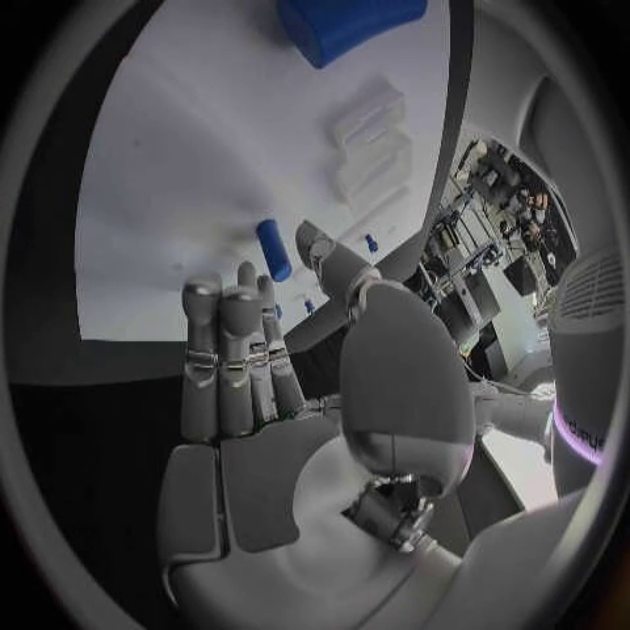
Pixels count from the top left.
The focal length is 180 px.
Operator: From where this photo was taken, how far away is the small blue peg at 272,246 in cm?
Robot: 12
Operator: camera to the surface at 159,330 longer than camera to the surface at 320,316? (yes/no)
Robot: No.
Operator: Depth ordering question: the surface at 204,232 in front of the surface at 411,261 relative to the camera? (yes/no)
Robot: Yes.
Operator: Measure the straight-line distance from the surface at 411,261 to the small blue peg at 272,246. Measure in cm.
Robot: 49
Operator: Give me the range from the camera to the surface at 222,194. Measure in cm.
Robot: 10
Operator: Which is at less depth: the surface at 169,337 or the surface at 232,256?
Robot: surface at 232,256
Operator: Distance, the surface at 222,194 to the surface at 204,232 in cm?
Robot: 3
